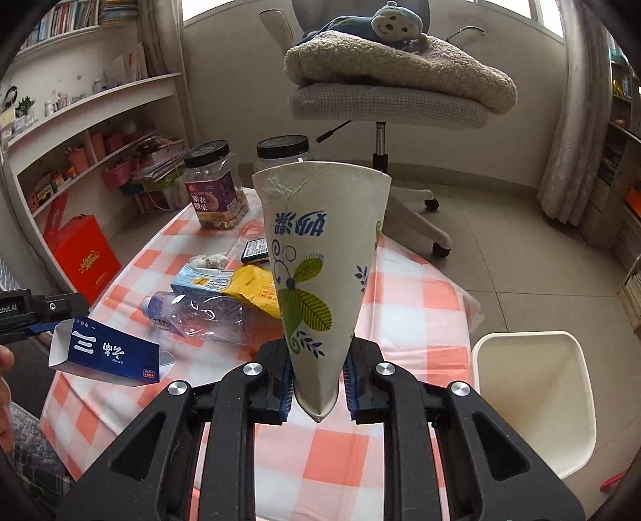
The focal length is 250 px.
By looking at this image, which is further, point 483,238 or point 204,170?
point 483,238

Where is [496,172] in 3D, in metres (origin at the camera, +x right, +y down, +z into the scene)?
(0.971, -0.493, 1.041)

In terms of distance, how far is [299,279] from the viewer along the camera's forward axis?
76mm

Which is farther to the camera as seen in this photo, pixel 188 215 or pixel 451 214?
pixel 451 214

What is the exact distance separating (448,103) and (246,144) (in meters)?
1.149

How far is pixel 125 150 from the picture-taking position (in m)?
0.981

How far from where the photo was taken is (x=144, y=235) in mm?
1031

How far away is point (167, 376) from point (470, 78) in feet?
2.423

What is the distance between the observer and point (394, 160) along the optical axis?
117.5 centimetres

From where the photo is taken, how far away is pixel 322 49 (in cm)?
35.2

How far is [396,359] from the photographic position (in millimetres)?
255

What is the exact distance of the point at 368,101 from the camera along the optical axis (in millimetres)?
383

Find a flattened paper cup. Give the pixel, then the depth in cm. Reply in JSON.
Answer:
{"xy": [327, 277], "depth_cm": 7.5}

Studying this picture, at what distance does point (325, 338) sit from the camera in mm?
78

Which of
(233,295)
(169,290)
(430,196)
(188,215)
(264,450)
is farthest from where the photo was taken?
(430,196)

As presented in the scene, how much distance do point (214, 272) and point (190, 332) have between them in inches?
4.05

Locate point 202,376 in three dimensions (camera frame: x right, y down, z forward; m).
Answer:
(-0.142, 0.138, 0.250)

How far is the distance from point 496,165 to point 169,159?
1.757 m
